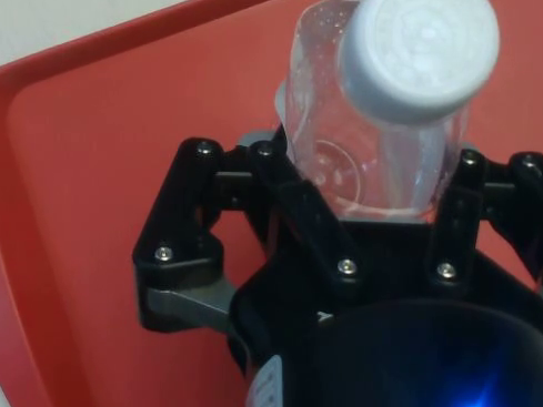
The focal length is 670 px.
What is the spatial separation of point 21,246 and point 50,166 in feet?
0.16

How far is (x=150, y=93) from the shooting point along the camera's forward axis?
381mm

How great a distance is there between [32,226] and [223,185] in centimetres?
21.5

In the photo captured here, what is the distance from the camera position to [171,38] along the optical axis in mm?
383

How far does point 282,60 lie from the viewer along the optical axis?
1.250 ft

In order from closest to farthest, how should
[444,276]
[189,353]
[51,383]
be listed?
1. [444,276]
2. [51,383]
3. [189,353]

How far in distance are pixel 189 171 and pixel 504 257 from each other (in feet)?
0.81

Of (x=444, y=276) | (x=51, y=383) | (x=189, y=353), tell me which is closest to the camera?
(x=444, y=276)

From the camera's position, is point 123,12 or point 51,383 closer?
point 51,383

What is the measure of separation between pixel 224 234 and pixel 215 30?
0.12 m

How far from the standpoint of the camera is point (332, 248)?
0.15 meters

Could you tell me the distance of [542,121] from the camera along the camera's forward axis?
0.38 metres

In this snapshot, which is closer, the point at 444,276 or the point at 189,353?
the point at 444,276

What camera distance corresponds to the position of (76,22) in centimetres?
38.8

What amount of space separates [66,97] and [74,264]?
94 millimetres

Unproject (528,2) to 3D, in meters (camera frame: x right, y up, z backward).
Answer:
(0.143, 0.112, -0.382)

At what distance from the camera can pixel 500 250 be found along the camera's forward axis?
0.38m

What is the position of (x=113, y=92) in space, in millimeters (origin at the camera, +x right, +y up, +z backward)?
(-89, 62, -381)

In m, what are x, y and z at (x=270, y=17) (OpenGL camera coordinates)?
(-0.001, 0.105, -0.383)

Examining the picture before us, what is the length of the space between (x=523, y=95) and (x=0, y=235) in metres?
0.29

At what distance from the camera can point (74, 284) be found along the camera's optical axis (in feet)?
1.22

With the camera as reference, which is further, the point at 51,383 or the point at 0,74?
the point at 0,74

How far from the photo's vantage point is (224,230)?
1.221 ft
